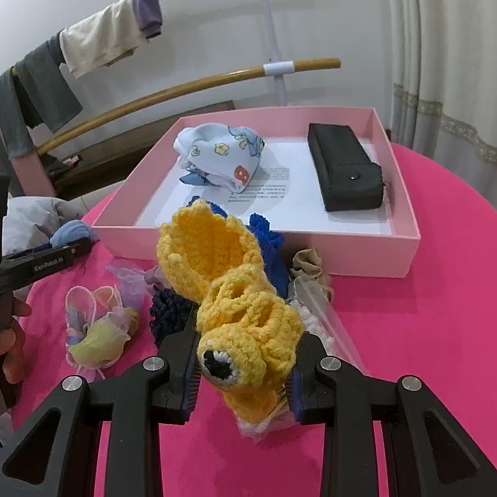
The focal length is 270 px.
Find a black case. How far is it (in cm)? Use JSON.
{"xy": [345, 173], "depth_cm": 25.3}
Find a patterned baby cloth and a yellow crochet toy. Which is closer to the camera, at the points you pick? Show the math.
Patterned baby cloth: pixel (221, 156), depth ≈ 26.9 cm
Yellow crochet toy: pixel (238, 304), depth ≈ 9.1 cm
Depths: 9.1 < 26.9
Closer to the camera: yellow crochet toy
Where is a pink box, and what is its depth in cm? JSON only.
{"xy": [398, 251], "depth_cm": 17.6}
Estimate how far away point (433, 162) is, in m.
0.29
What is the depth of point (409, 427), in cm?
4.7
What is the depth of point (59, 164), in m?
1.30
